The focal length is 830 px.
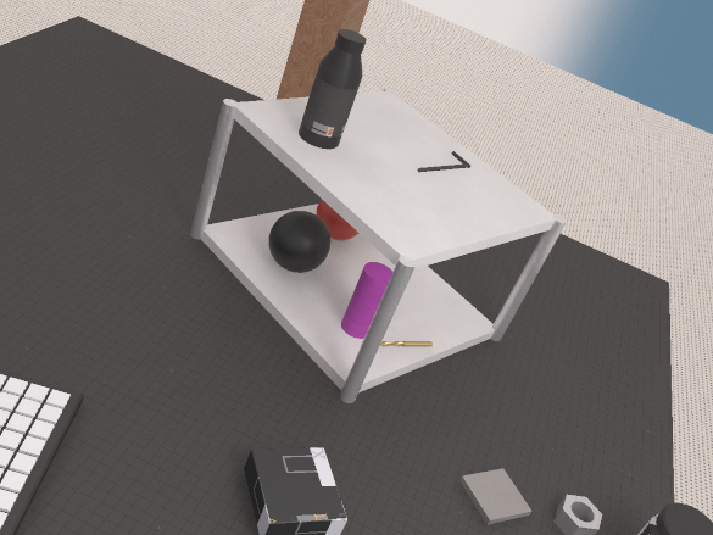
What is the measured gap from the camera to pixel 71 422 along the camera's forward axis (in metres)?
0.723

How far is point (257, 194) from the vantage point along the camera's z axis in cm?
113.5

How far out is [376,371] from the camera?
0.897 m

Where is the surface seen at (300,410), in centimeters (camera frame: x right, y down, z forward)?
(-5.6, 14.3, 83.3)

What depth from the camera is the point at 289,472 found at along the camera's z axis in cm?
72.7

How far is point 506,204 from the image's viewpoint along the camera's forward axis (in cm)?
93.2

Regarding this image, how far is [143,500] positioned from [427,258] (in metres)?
0.335

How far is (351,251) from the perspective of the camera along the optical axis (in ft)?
3.511

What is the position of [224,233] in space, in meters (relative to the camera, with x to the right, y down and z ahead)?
(-0.161, -0.042, 1.013)

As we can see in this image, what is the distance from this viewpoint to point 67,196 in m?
0.993

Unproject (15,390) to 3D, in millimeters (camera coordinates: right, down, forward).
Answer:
(-297, 107, 717)

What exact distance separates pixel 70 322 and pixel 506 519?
472mm

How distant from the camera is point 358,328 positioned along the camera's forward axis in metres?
0.924

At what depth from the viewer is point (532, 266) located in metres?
0.974
